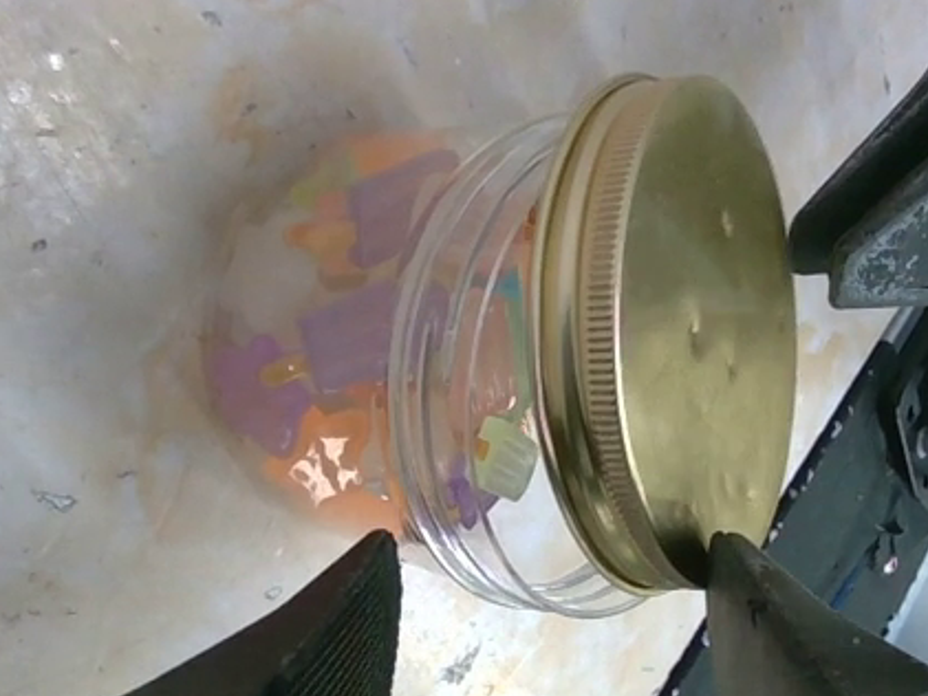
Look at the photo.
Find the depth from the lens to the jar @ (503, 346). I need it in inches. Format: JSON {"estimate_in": 5.1}
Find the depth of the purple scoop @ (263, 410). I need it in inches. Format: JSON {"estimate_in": 6.9}
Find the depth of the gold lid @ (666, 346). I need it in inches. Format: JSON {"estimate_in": 5.3}
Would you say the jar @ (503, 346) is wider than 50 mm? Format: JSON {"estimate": true}
